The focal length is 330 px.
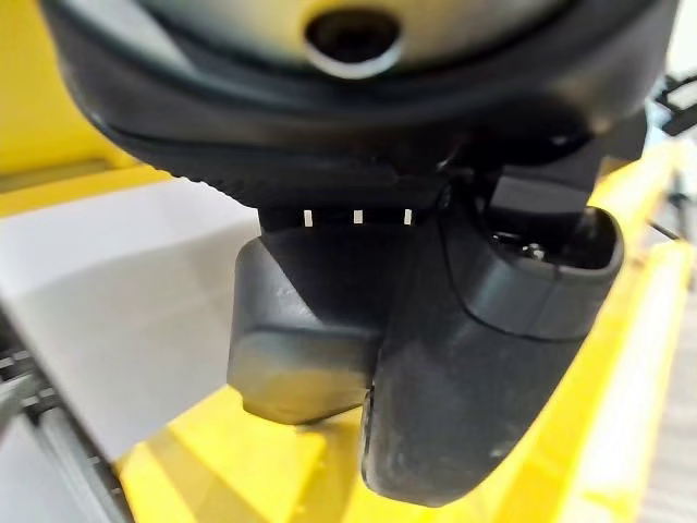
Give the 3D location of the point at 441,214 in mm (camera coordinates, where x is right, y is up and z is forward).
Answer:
(16, 13, 67)

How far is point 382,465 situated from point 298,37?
0.096 metres

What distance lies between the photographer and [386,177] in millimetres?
64

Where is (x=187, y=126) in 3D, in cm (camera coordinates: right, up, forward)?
(-2.8, 2.5, 5.4)

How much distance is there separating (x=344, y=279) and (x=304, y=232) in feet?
0.062

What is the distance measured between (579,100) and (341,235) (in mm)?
62

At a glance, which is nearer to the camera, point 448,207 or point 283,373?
point 448,207

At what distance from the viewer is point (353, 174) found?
64 millimetres

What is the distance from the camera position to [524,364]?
6.6 cm

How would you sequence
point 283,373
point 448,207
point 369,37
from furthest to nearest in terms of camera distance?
point 283,373 > point 448,207 > point 369,37

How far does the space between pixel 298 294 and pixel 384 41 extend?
0.059m

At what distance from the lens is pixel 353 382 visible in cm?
9.0

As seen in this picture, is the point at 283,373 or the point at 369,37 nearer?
the point at 369,37

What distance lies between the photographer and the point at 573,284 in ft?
0.187

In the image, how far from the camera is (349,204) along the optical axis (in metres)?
0.083

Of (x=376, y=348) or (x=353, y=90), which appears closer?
(x=353, y=90)

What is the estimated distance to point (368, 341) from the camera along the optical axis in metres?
0.083

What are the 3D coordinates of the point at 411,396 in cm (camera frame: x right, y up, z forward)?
(1.2, -2.8, 7.7)

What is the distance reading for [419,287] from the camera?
7.3 cm

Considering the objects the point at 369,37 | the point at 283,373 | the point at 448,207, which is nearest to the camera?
the point at 369,37

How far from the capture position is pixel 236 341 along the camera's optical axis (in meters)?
0.087

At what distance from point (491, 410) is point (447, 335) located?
20mm
